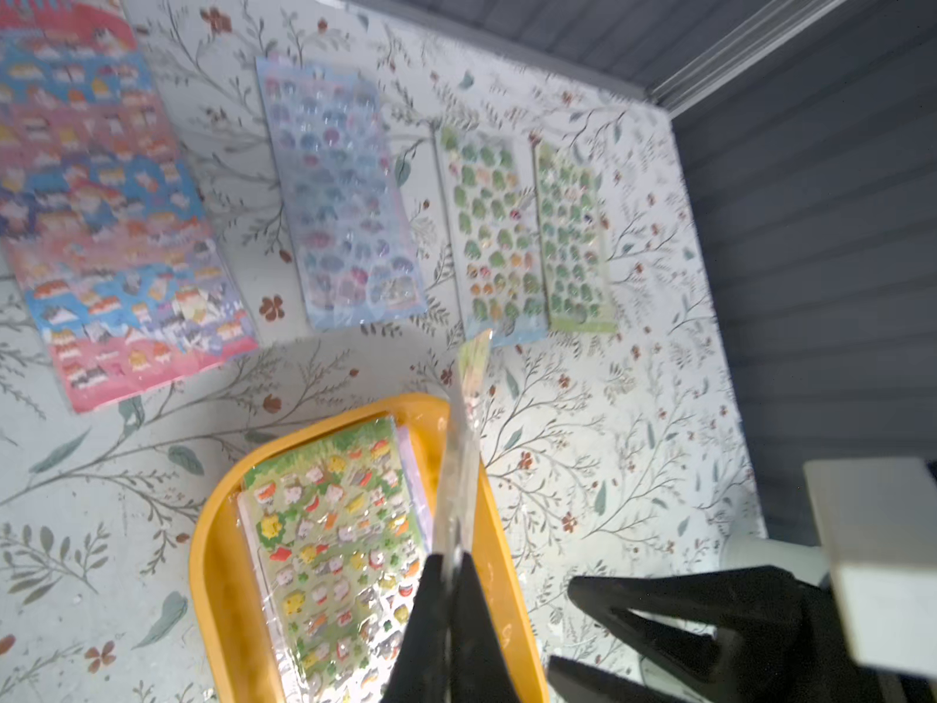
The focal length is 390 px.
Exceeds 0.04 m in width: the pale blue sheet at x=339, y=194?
yes
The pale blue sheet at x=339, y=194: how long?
0.196 m
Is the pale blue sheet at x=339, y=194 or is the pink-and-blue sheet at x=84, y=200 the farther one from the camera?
the pale blue sheet
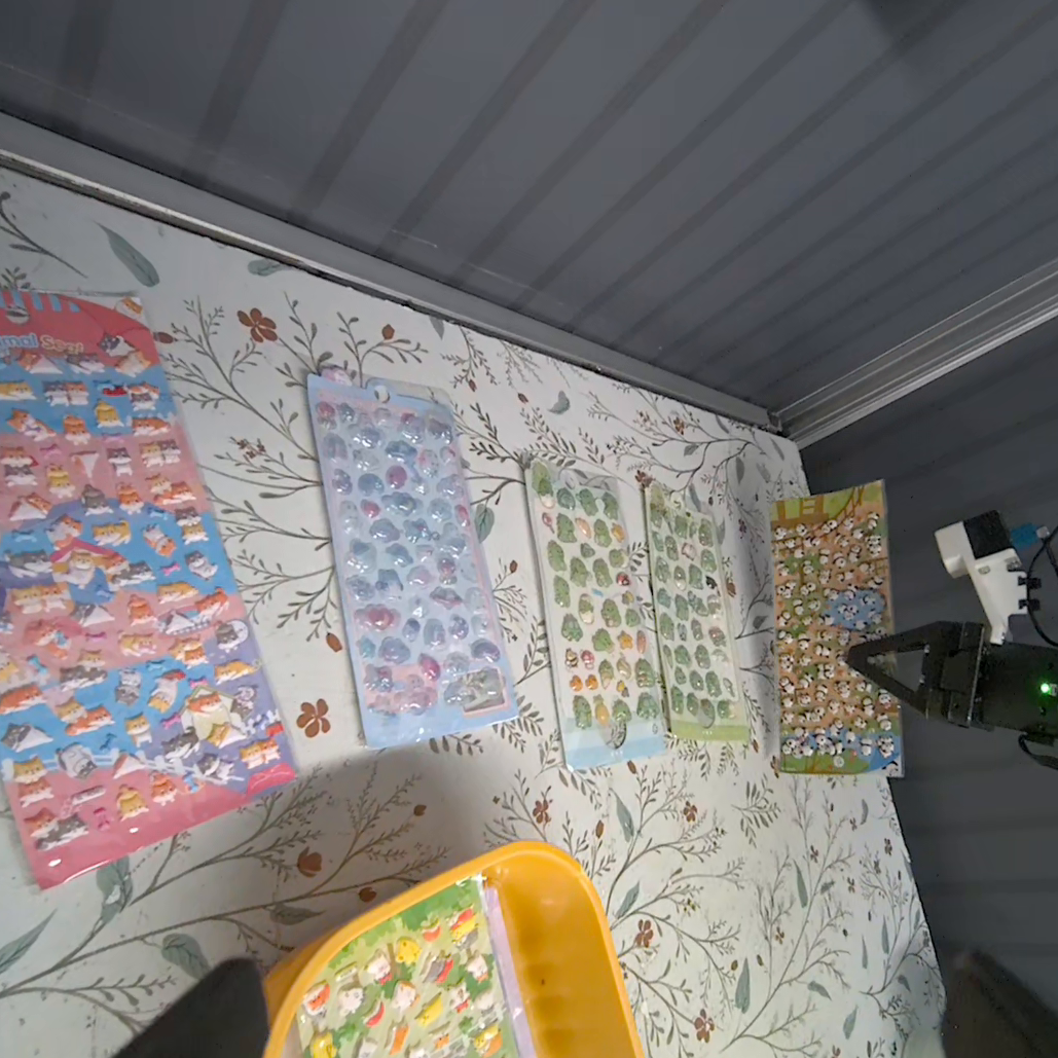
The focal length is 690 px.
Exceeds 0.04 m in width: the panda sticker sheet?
yes
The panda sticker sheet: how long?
0.215 m
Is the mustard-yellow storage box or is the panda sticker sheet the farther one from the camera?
the panda sticker sheet
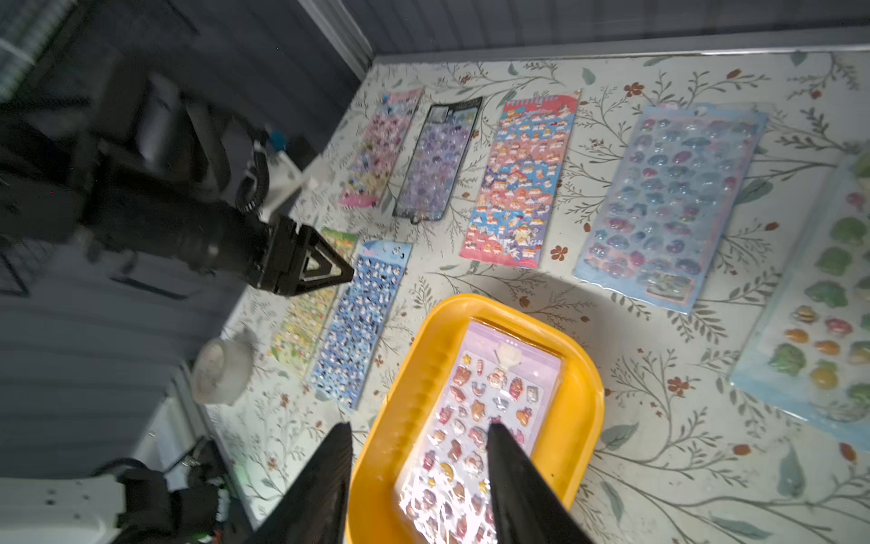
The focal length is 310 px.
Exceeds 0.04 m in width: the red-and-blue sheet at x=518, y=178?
yes
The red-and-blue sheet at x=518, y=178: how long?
0.219 m
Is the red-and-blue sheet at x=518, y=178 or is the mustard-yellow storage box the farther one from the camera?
the red-and-blue sheet
